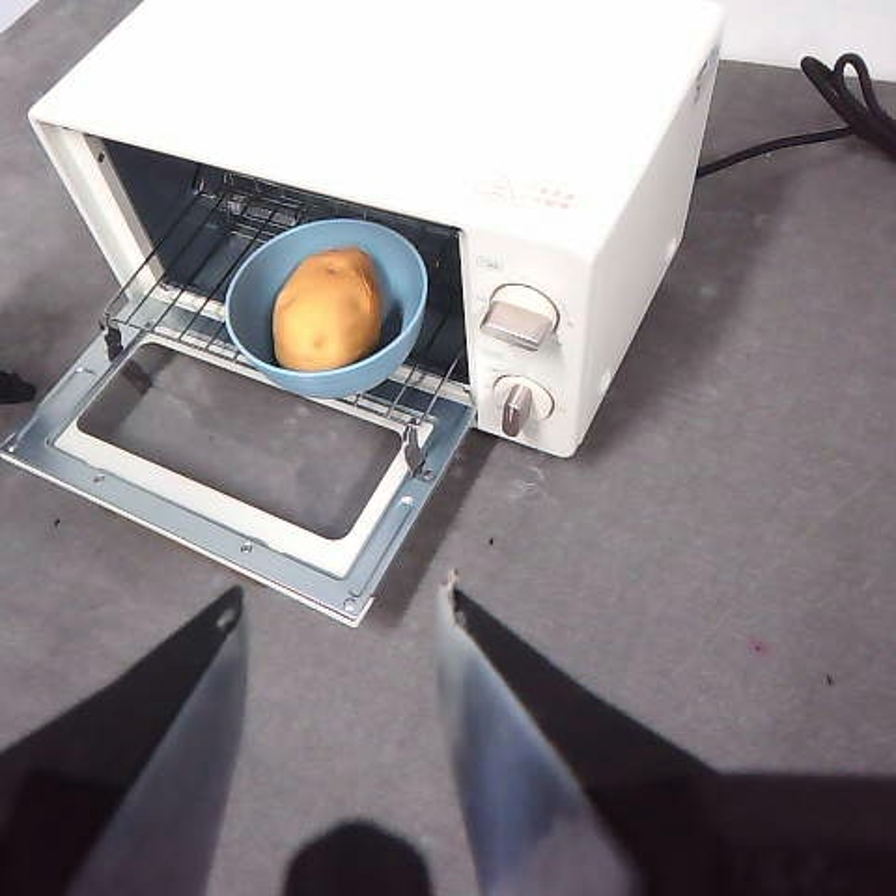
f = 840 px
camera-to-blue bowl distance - 51.4 cm
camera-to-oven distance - 44.8 cm
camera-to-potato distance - 47.3 cm
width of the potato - 6.3 cm
